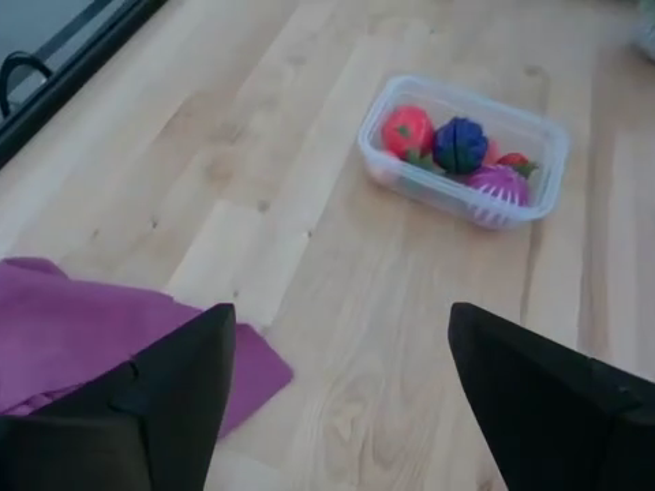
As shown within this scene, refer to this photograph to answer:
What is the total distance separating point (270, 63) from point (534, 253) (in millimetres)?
350

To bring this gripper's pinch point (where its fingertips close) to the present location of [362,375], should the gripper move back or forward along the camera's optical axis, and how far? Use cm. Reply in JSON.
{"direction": "forward", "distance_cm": 22.3}

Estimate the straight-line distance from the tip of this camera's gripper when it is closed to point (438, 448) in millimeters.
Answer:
246

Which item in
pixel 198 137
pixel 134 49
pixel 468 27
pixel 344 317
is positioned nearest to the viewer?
pixel 344 317

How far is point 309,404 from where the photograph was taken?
0.319 m

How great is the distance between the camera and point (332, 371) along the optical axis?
33.2cm

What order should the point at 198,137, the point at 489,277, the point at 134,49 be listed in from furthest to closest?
the point at 134,49, the point at 198,137, the point at 489,277

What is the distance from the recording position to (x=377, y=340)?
348mm

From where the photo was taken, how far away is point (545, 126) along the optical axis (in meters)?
0.415

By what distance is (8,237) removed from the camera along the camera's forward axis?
1.203 feet

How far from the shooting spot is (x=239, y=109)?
0.468 metres

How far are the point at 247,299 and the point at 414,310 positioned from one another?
136 millimetres

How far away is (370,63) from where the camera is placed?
1.720 ft

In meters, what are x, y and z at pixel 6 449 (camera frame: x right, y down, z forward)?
(-0.027, 0.017, 0.035)

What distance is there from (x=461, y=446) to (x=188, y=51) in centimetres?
49.4

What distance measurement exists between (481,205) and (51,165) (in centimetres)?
39.6

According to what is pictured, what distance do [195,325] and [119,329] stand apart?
252 millimetres

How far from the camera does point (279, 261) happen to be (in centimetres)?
37.7

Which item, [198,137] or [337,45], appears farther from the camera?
[337,45]

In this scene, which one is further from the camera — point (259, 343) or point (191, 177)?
point (191, 177)

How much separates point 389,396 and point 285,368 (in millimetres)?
79

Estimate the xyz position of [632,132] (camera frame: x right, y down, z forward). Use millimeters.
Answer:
(331, -122, 493)

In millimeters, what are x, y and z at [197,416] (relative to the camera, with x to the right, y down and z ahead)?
(-24, 31, 79)

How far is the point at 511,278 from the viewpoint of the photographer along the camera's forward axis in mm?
386

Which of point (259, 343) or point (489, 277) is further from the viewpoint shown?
point (489, 277)

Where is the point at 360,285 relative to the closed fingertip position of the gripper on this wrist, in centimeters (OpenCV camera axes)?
(2.3, 1.4, 26.2)

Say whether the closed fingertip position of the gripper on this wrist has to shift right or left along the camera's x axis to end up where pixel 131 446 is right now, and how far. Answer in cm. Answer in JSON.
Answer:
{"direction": "left", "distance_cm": 3.0}
